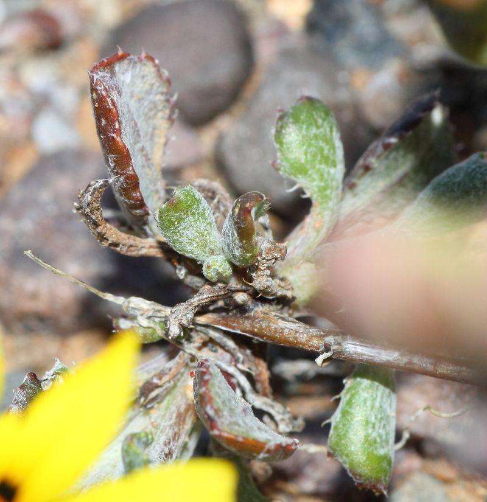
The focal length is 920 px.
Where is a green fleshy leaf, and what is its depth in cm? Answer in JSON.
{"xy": [310, 171], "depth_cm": 9.3}
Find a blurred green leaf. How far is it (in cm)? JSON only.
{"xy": [396, 168], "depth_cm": 9.8}
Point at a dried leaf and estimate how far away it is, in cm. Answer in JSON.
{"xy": [133, 130], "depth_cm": 8.7}
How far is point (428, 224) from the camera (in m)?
0.090
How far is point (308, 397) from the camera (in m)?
0.109
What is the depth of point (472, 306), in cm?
7.9
